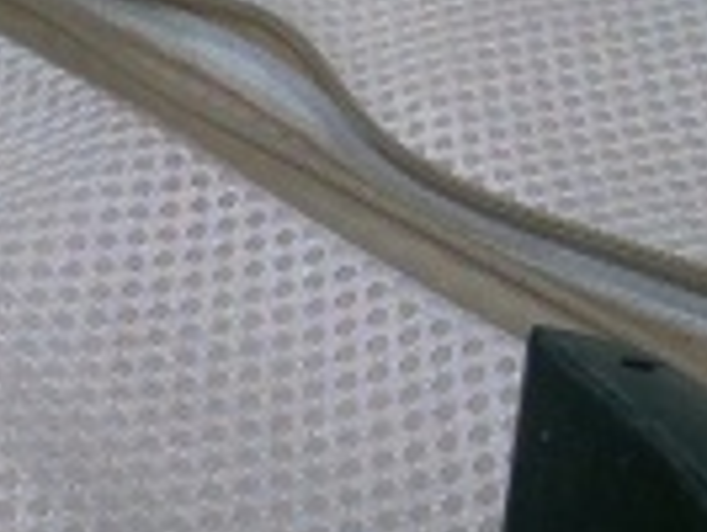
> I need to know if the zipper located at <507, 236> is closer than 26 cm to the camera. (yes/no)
yes
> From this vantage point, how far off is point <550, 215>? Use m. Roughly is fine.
From the lens, point <550, 215> is about 0.17 m away.
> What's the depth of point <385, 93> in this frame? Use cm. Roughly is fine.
The range from the camera to point <385, 93> is 18 cm.
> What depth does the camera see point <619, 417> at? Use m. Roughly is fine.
Relative to the camera, point <619, 417> sits at a depth of 0.09 m.
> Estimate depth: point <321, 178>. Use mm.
The camera sees point <321, 178> at a depth of 170 mm.
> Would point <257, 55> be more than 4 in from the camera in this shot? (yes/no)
yes
